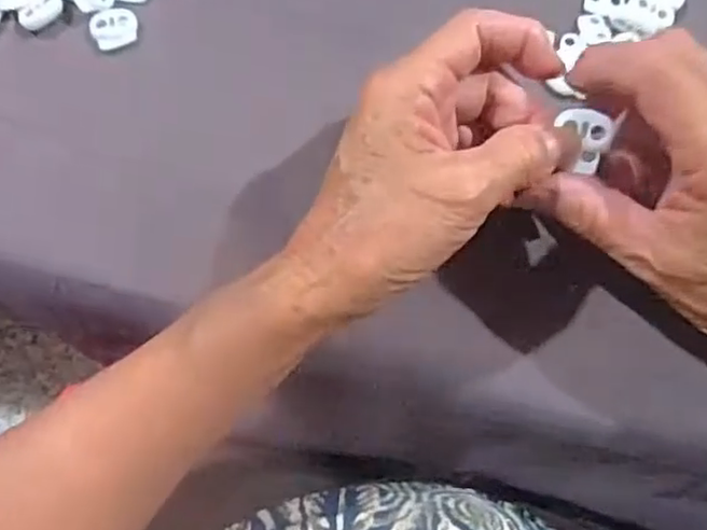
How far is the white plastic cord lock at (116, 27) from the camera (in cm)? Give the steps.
Edges: (88, 30), (138, 30)
Physical size ≈ 2.4 cm
Size in the image = 138 − 88 = 50 px
Focal length ≈ 690 px
Distance from the camera = focal length × physical size ÷ size in the image = 690 × 2.4 ÷ 50 = 33.1 cm
